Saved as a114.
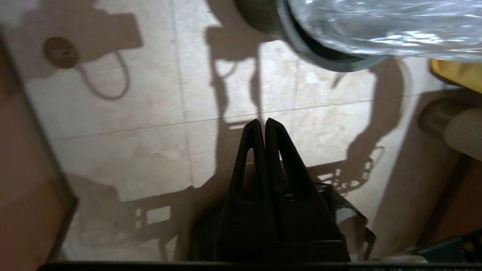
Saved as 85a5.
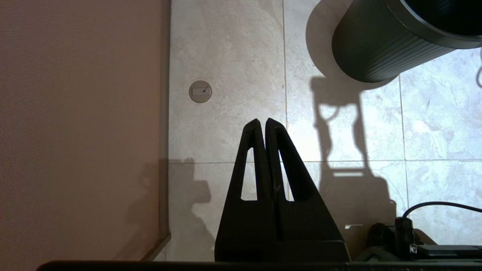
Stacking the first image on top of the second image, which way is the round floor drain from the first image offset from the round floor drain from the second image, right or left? left
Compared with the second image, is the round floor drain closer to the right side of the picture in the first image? no
